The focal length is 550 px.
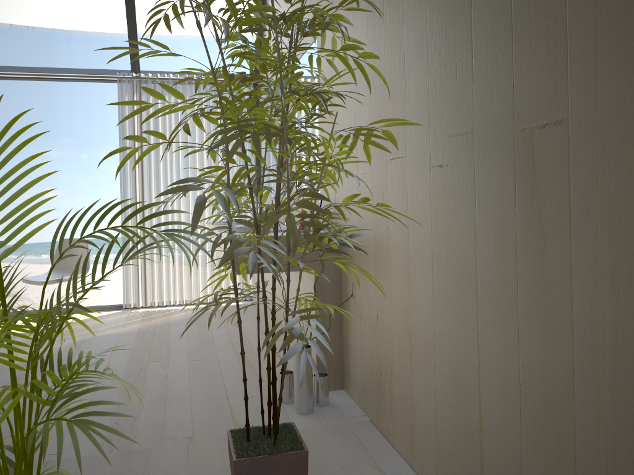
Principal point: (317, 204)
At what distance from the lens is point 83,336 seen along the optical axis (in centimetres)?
395

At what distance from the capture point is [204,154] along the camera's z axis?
4966 millimetres

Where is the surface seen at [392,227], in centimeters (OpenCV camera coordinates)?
(28, 8, 203)

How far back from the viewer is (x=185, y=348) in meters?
3.55

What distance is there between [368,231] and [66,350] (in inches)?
93.9

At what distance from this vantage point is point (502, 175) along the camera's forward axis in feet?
4.38

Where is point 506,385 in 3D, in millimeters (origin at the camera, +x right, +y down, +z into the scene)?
(463, 442, 1338)

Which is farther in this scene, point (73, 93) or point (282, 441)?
point (73, 93)

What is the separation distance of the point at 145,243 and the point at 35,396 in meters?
0.42

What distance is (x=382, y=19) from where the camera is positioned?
208 cm

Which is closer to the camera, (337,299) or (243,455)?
(243,455)

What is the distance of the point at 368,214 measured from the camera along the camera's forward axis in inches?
89.9

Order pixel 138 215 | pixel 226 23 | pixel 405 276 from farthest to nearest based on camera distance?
pixel 138 215 → pixel 405 276 → pixel 226 23

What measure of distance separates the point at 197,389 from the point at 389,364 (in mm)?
1147

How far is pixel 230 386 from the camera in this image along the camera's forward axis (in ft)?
9.16

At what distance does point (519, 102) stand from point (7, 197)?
1482 centimetres

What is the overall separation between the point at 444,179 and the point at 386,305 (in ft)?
2.25

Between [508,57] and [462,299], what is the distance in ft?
2.16

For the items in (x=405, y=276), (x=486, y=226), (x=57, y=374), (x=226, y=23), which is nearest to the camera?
(x=226, y=23)

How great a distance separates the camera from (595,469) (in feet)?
3.46

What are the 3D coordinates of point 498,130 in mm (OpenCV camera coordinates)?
(445, -183, 1348)

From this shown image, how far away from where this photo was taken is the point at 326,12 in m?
1.32

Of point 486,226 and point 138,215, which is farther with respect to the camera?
point 138,215
